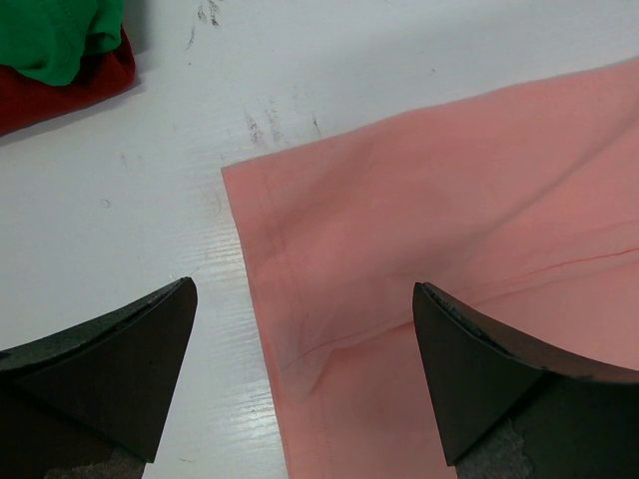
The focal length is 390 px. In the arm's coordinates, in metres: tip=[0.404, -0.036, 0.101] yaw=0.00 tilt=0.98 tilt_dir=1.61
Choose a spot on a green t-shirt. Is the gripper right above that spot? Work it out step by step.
Green t-shirt: pixel (55, 40)
Going straight down, the gripper lands at: (318, 285)
Offset right in the picture ~ -0.133 m
Offset up in the picture ~ 0.124 m
Picture right, in the arm's axes = (cos(yaw), sin(yaw)) = (cos(0.00), sin(0.00)) = (1.000, 0.000)
Picture up, in the arm's axes = (-sin(yaw), cos(yaw)) = (0.000, 1.000)
Move = offset right * picture right + offset up * picture up = -0.133 * (1.000, 0.000) + 0.124 * (0.000, 1.000) = (-0.133, 0.124) m
New position = tip + move = (0.404, -0.036) + (-0.133, 0.124) = (0.271, 0.088) m
Distance to move = sqrt((-0.133)**2 + 0.124**2) = 0.182 m
Lined up (within 0.02 m)? 0.182 >= 0.02, so no
